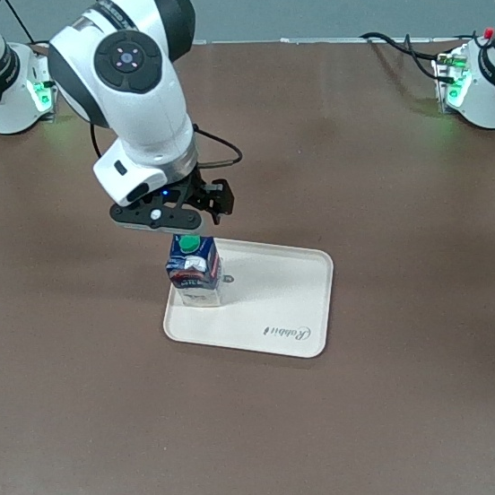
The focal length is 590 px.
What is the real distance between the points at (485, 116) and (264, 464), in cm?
84.7
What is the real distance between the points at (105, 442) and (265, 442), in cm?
28.6
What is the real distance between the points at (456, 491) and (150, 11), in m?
0.86
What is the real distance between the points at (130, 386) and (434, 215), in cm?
68.6
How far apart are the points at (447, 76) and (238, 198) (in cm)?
54.0
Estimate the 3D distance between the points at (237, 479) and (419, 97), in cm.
90.3
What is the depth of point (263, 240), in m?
1.18
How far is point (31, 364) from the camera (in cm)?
110.5
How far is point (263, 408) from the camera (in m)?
1.06
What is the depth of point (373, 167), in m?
1.24
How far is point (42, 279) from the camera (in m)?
1.16
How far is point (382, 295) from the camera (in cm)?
113.7
